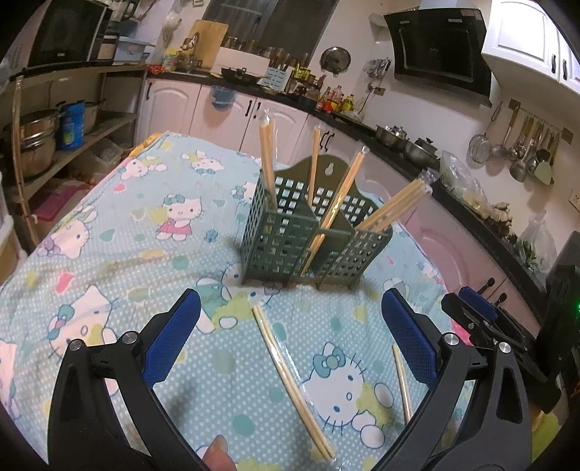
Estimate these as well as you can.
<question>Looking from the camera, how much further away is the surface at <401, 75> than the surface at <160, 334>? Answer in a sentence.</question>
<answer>The depth of the surface at <401, 75> exceeds that of the surface at <160, 334> by 1.173 m.</answer>
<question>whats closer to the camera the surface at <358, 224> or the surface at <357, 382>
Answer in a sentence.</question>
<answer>Looking at the surface at <358, 224> and the surface at <357, 382>, what sits nearer the lens is the surface at <357, 382>.</answer>
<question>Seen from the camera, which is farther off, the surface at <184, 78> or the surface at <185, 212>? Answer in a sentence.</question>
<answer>Comparing the surface at <185, 212> and the surface at <184, 78>, the more distant object is the surface at <184, 78>.</answer>
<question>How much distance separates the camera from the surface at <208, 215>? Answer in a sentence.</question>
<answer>The surface at <208, 215> has a depth from the camera of 0.347 m.</answer>
